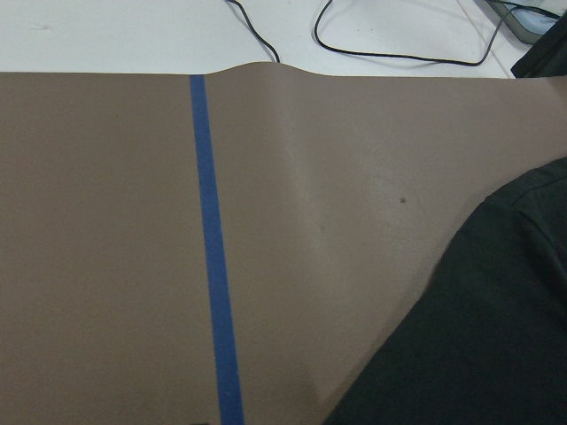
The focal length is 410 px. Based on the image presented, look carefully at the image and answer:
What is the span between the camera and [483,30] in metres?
0.59

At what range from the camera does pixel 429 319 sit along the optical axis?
219 millimetres

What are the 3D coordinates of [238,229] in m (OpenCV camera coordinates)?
(-0.025, 0.008, 0.230)

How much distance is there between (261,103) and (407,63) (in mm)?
312

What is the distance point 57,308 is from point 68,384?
0.04 m

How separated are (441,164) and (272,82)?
0.13 m

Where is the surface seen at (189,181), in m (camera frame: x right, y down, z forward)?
(-0.056, -0.020, 0.243)

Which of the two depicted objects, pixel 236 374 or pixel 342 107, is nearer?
pixel 236 374

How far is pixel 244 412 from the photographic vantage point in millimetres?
182

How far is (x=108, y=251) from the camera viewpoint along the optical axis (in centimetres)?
21.1

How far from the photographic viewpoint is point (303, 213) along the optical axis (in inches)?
9.58

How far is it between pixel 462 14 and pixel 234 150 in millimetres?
515

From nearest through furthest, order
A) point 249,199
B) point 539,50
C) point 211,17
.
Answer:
1. point 249,199
2. point 539,50
3. point 211,17

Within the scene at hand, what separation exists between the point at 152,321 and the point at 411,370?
0.13 m

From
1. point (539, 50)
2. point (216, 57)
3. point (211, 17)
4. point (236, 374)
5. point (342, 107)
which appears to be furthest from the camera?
point (211, 17)

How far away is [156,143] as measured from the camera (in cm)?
25.4

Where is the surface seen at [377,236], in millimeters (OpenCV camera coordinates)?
(55, 13, 243)

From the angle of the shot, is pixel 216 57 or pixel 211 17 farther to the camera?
pixel 211 17

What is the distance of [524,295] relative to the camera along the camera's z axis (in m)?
0.23

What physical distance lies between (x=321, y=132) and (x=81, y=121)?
0.499 feet

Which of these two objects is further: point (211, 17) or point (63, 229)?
point (211, 17)

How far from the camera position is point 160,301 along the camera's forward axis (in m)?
0.20

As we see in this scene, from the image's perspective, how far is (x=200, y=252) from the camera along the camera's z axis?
219 mm
